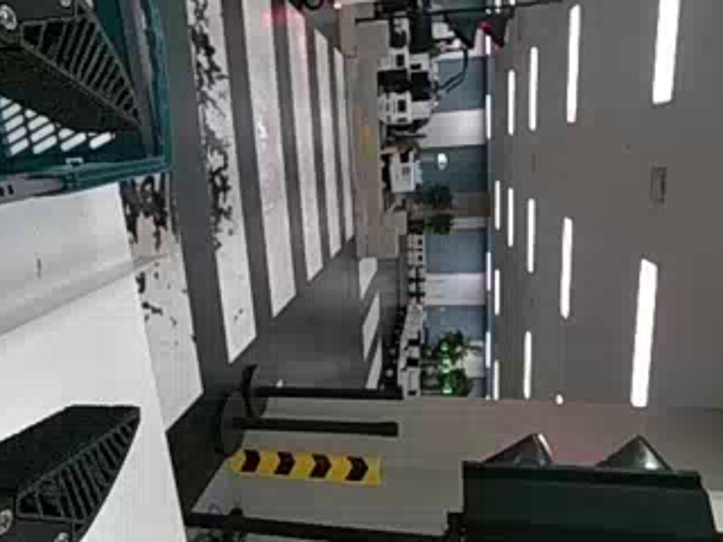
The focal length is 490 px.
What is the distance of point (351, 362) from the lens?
6.21 metres

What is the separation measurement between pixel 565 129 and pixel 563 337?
8.487 ft

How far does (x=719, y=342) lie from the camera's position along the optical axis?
2.98 m

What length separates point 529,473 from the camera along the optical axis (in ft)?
5.38

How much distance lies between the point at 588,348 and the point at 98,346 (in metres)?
5.67

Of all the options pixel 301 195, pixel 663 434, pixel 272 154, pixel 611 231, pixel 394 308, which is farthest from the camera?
pixel 394 308

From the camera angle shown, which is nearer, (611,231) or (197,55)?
(197,55)

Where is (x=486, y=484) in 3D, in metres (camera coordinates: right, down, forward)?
(0.410, 0.706, 1.651)

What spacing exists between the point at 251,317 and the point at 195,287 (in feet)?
2.37

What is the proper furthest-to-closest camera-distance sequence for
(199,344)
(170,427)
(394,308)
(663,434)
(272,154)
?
(394,308), (272,154), (663,434), (199,344), (170,427)

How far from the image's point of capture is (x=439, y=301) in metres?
14.08

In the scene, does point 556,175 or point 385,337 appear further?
point 385,337

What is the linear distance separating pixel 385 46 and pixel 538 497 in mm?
5952

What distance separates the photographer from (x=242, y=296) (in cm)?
277.7

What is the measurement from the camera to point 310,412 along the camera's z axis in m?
3.19

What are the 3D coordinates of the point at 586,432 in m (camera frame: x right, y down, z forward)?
(1.189, 0.862, 2.699)

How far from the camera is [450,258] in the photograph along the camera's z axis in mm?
13963

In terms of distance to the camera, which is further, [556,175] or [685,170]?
[556,175]

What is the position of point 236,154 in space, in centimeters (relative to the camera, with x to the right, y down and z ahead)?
(-71.1, -65.8, 271.5)

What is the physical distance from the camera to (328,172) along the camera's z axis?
508.5cm

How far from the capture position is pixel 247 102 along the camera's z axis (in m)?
2.88

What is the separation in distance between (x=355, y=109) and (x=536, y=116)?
300.5 centimetres

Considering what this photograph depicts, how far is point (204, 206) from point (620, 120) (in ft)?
12.57
